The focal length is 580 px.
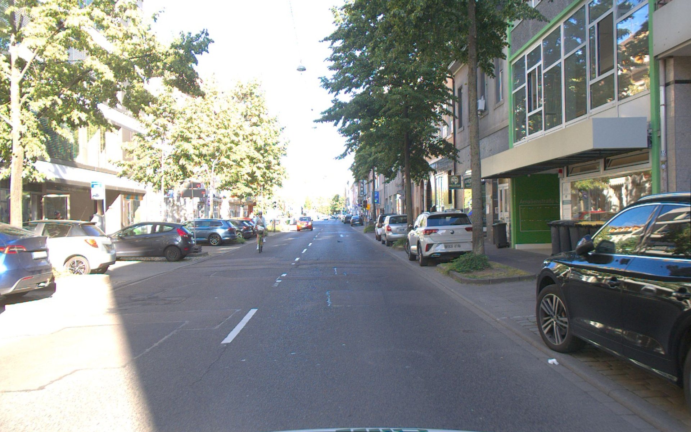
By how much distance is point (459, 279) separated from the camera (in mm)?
12774

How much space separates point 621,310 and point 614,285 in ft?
0.69

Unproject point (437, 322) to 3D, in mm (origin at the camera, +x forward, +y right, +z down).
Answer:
(8210, 1219, 1486)

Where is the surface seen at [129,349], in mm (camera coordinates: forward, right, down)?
(6764, -2583, 1523)

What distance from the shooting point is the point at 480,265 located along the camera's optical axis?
13.8 meters

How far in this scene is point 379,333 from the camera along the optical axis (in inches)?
291

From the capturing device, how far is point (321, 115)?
87.2 ft

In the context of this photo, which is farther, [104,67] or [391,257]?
[391,257]

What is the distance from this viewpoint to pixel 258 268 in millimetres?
16842

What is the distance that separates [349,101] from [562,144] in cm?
1310

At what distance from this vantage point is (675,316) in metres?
4.32

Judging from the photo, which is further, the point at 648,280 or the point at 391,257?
the point at 391,257

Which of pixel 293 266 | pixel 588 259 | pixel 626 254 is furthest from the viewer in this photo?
pixel 293 266

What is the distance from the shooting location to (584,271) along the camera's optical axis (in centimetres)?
589

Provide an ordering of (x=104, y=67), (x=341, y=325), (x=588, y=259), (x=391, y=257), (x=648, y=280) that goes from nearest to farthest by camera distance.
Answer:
(x=648, y=280) < (x=588, y=259) < (x=341, y=325) < (x=104, y=67) < (x=391, y=257)

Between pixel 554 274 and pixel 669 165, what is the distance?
6.59m

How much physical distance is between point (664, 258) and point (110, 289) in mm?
11761

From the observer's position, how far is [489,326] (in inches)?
314

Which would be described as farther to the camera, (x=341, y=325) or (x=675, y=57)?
(x=675, y=57)

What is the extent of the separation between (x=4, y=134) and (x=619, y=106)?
47.9 ft

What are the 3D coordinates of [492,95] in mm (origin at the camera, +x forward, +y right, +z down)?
(24436, 5942, -4700)

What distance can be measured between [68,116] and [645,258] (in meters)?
13.7

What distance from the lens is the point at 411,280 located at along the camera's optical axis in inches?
518
